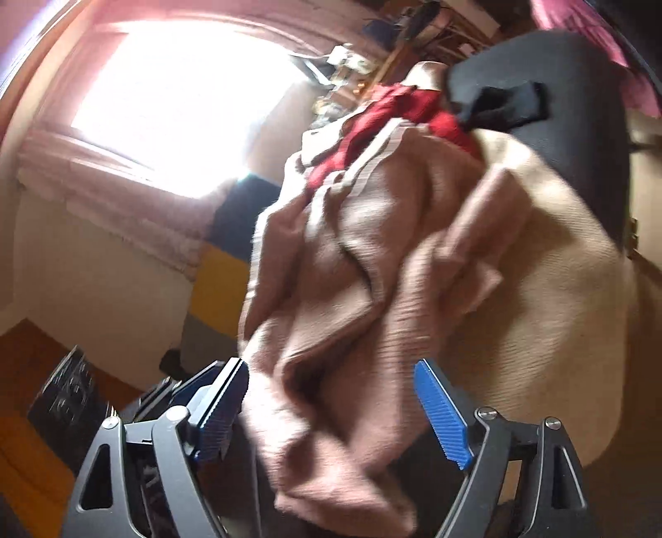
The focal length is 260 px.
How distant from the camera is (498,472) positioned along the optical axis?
0.042 metres

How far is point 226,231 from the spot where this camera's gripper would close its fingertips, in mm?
1051

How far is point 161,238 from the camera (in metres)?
1.045

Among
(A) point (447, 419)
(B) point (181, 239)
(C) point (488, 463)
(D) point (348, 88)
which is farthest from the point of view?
(B) point (181, 239)

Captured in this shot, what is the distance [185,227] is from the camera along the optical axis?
1.043 metres

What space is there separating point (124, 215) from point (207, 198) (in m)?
0.471

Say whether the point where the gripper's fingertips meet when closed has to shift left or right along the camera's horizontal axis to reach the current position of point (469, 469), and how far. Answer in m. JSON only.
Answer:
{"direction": "right", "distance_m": 0.040}

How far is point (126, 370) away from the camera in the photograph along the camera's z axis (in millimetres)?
1287

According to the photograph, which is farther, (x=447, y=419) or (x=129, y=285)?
(x=129, y=285)

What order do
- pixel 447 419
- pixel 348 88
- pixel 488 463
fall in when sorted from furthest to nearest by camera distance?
1. pixel 348 88
2. pixel 447 419
3. pixel 488 463

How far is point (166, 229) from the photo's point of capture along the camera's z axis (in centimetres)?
102.5

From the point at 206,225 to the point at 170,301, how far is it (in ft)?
1.712

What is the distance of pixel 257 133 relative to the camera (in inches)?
44.28

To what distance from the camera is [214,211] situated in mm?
1038

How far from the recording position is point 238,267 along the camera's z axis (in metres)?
1.058

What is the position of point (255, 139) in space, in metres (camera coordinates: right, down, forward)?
(-0.377, -0.781, 1.128)

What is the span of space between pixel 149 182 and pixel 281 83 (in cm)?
86.5

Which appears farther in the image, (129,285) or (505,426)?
(129,285)

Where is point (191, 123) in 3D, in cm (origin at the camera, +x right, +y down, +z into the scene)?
(-74.4, -90.4, 102.6)

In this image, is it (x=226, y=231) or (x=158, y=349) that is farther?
(x=158, y=349)

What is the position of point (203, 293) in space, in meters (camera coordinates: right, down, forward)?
(-0.586, 0.016, 1.102)

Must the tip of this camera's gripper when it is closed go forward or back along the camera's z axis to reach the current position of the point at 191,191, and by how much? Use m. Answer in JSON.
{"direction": "forward", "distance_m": 0.849}

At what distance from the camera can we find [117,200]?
870mm

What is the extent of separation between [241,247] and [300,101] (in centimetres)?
85.1

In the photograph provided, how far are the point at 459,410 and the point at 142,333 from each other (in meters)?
1.685

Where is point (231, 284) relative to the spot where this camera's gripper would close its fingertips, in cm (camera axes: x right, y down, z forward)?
(-43.1, -6.1, 94.7)
